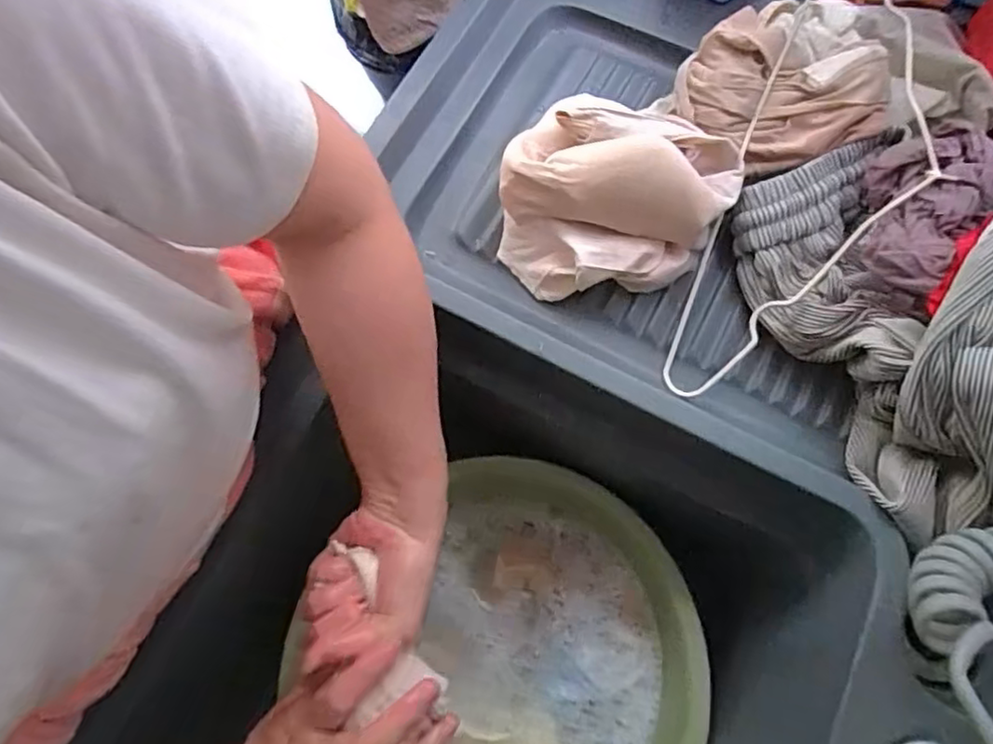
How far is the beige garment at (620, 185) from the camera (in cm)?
47.2
